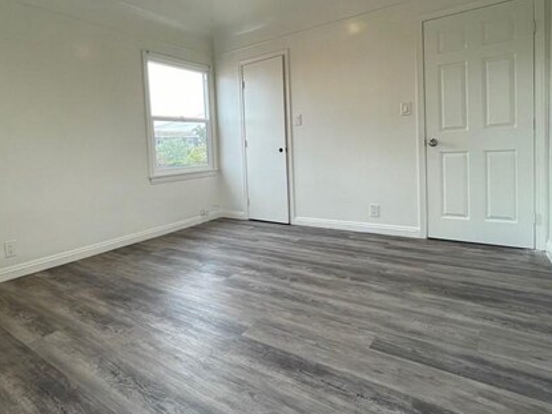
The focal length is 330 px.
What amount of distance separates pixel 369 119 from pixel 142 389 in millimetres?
3041

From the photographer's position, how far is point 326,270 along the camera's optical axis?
8.79 feet

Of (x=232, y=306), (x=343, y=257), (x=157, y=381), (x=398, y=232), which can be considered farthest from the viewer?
(x=398, y=232)

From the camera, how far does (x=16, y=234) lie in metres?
2.51

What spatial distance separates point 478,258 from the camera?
2.92 m

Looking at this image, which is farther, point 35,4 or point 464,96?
point 464,96

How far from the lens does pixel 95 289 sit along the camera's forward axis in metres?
2.33

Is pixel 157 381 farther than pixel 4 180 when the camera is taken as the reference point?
No

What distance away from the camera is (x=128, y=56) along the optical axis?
125 inches

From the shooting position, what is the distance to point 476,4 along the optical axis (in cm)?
288

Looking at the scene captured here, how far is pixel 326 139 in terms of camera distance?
147 inches

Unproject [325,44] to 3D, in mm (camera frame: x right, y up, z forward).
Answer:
(508, 1764, 3510)

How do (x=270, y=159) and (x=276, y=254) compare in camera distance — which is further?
(x=270, y=159)

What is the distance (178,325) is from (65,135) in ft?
6.84

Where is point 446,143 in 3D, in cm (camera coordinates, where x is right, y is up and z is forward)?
(149, 61, 320)

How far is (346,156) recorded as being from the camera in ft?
12.1

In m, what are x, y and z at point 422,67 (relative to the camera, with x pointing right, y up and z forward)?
(1.31, 1.31, 3.15)

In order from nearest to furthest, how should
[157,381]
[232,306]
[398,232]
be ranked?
[157,381] < [232,306] < [398,232]

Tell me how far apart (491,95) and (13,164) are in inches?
157

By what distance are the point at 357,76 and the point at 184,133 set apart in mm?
2094

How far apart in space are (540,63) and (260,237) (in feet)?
9.09

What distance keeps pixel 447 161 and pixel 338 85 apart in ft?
4.16

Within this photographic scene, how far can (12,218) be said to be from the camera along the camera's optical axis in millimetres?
2472
